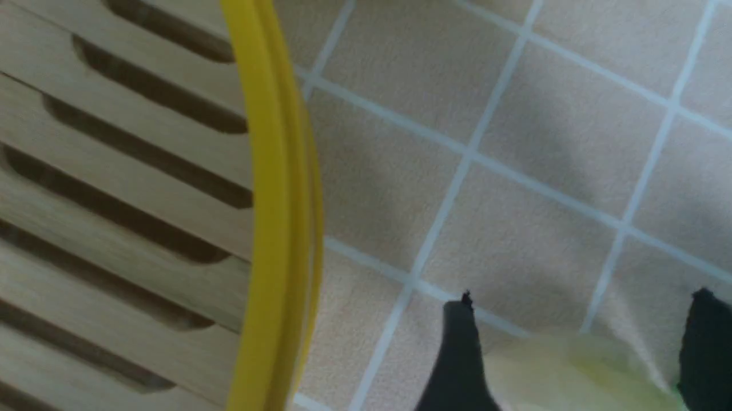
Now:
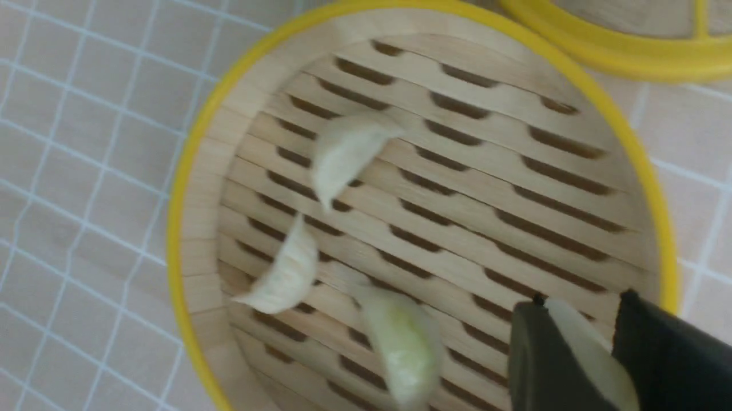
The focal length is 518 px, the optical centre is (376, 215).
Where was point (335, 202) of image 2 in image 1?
out of view
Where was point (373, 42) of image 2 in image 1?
out of view
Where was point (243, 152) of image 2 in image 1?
out of view
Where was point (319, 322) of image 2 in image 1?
out of view
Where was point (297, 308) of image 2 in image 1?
out of view
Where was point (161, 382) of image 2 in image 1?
out of view
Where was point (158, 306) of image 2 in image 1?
out of view
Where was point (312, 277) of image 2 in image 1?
out of view
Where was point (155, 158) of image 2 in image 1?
out of view
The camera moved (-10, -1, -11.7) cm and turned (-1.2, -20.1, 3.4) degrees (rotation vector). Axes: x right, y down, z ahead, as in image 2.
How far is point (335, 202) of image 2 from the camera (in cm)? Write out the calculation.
Same point in image 1: out of view, so can't triangulate
Depth by eye ≈ 26.6 cm
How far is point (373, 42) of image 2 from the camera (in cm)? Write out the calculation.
Same point in image 1: out of view, so can't triangulate
Depth by eye ≈ 26.0 cm
